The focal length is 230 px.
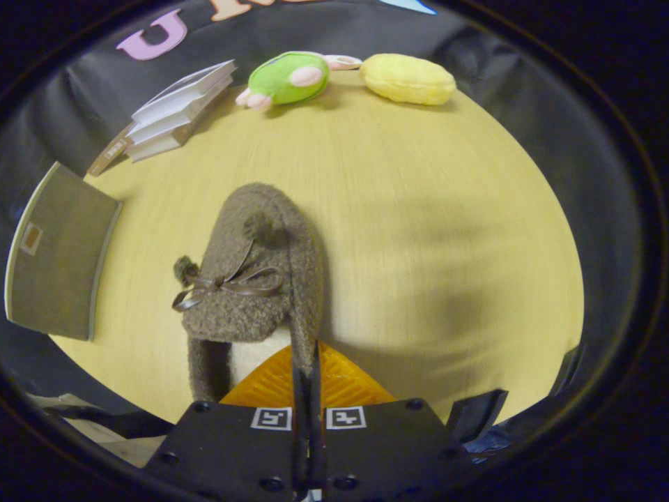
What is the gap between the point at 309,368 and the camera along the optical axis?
0.110m

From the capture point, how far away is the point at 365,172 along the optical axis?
258 mm

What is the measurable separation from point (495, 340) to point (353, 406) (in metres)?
0.181

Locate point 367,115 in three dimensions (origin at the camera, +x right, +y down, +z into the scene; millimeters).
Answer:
(62, -257, 313)

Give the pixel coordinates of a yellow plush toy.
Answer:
[409,79]

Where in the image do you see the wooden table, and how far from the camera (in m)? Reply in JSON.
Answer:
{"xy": [416, 230], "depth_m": 0.221}

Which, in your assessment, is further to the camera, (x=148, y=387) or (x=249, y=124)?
(x=249, y=124)

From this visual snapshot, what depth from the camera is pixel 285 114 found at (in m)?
0.327

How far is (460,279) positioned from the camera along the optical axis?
197mm

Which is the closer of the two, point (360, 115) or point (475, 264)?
point (475, 264)

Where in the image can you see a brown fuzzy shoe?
[256,272]

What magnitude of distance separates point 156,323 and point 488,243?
396mm

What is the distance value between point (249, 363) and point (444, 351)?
0.176m

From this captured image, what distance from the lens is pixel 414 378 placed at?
0.539 ft

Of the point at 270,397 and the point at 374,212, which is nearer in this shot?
the point at 270,397

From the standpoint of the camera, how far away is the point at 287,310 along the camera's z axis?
0.132 metres

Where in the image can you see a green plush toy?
(286, 78)

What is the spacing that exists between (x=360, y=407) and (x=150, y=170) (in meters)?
0.505

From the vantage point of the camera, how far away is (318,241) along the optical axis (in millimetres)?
223

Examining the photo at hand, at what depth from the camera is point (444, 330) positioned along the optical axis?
0.587ft

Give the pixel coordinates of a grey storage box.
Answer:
(60, 254)

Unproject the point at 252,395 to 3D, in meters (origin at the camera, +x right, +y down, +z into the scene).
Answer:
(-0.035, 0.076, 0.079)
